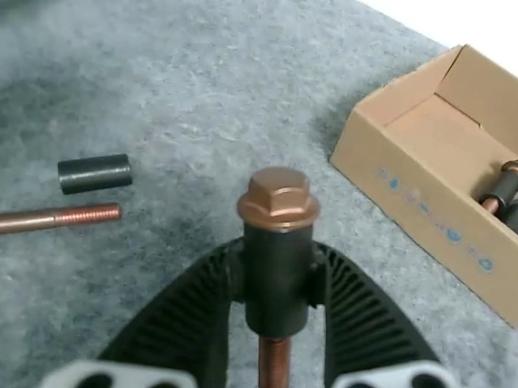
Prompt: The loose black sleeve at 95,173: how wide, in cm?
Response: 1.7 cm

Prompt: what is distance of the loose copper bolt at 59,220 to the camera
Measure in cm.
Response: 20.3 cm

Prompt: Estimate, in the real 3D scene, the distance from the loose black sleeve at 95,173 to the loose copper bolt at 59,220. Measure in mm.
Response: 29 mm

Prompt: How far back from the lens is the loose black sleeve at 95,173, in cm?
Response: 21.7 cm

